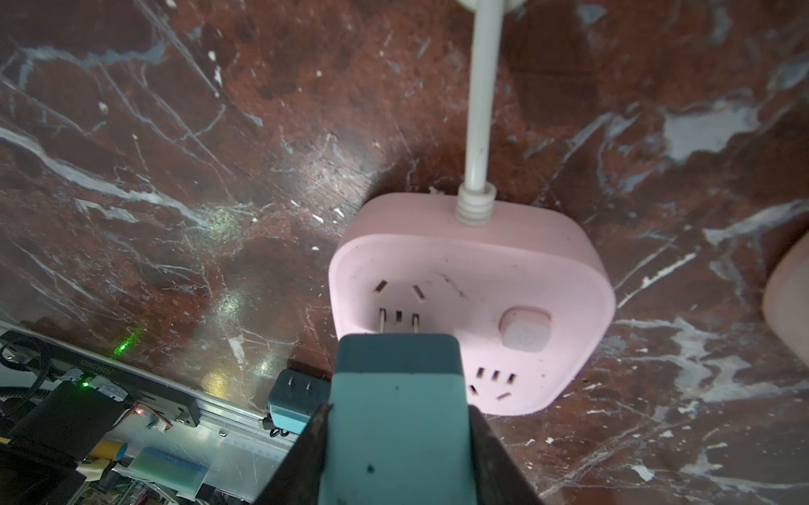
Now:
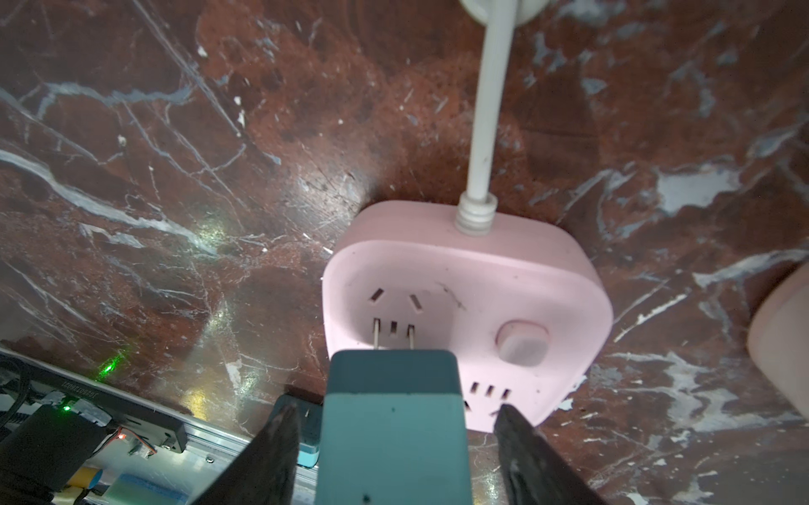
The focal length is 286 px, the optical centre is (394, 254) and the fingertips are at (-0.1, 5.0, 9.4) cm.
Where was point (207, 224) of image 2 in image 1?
[196, 194]
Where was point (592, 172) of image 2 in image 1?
[590, 117]
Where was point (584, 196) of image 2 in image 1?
[583, 145]
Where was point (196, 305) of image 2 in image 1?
[194, 280]
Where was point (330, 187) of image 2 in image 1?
[314, 149]
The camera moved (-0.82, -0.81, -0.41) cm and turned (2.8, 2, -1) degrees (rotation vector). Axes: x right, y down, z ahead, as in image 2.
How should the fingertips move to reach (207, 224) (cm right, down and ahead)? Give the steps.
Same point in image 1: (196, 194)
Lens distortion: small
With the camera's turn undone = (196, 194) rotated by (-2.8, -2, 1) degrees = (184, 204)
Shift in x = 184 − 207 = -23 px
Pixels from centre = 184 − 394 = -210 px
Depth = (focal length × move right − pixels from centre × move ahead) / shift = (286 × (-0.82) − (-210) × (-0.41)) / (-23) = (-234.52 − 86.1) / (-23) = -320.62 / (-23) = 13.9 cm
Right of the camera = (x − centre x) × depth / focal length = (207 − 394) × 13.9 / 286 = -9.1 cm
Down from the camera = (y − centre y) × depth / focal length = (224 − 254) × 13.9 / 286 = -1.5 cm
Offset = (right, down, depth) − fingertips = (-9.1, -1.5, 13.9) − (-0.1, 5.0, 9.4) = (-9.0, -6.5, 4.5) cm
Between the fingers? no
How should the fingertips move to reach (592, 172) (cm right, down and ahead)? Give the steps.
Same point in image 1: (590, 117)
Lens distortion: small
With the camera's turn undone = (590, 117) rotated by (-2.8, -2, 1) degrees = (574, 140)
Shift in y = 140 − 172 = -32 px
Pixels from centre = 140 − 254 = -114 px
Depth = (focal length × move down − pixels from centre × move ahead) / shift = (286 × (-0.81) − (-114) × (-0.41)) / (-32) = (-231.66 − 46.74) / (-32) = -278.4 / (-32) = 8.7 cm
Right of the camera = (x − centre x) × depth / focal length = (592 − 394) × 8.7 / 286 = 6.0 cm
Down from the camera = (y − centre y) × depth / focal length = (172 − 254) × 8.7 / 286 = -2.5 cm
Offset = (right, down, depth) − fingertips = (6.0, -2.5, 8.7) − (-0.1, 5.0, 9.4) = (6.1, -7.5, -0.7) cm
Between the fingers? no
